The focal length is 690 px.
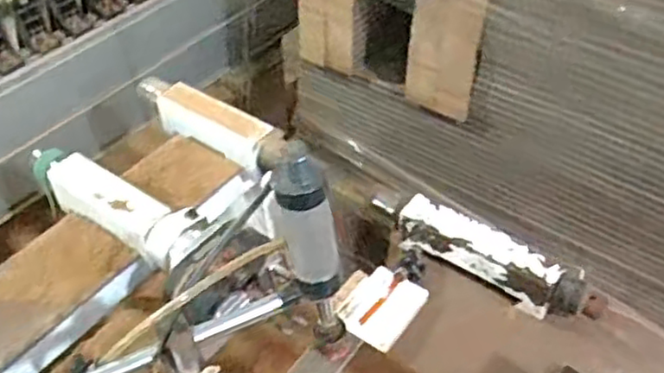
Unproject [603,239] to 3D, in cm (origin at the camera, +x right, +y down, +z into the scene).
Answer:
(48.3, 9.4, 123.0)

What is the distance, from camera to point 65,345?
2.898 feet

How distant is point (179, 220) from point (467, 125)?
1.935 ft

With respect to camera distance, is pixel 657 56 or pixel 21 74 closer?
pixel 657 56

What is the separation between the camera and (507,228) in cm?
133.8

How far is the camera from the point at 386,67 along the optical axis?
1295 millimetres

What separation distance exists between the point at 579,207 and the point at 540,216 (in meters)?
0.077

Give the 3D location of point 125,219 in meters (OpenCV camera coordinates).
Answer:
(-0.270, 0.044, 0.905)

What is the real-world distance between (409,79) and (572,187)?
348 mm

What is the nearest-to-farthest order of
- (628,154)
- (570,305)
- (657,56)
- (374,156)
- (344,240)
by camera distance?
(570,305), (657,56), (628,154), (374,156), (344,240)

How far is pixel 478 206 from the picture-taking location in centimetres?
132.4

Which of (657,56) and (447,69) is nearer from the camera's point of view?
(657,56)

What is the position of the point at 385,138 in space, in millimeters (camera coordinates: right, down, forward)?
(107, -97, 1398)

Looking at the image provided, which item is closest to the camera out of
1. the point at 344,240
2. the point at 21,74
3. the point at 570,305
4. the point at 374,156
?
the point at 570,305

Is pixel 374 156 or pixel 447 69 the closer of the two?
pixel 447 69

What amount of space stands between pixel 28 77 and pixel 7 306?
1.914 feet

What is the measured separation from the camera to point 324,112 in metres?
1.470

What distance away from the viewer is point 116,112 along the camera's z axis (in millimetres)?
1493

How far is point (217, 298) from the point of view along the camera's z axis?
808 millimetres

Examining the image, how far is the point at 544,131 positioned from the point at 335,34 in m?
0.425

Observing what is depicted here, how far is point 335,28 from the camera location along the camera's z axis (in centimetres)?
130.5

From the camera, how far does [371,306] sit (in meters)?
0.796

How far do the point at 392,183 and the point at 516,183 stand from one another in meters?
0.283
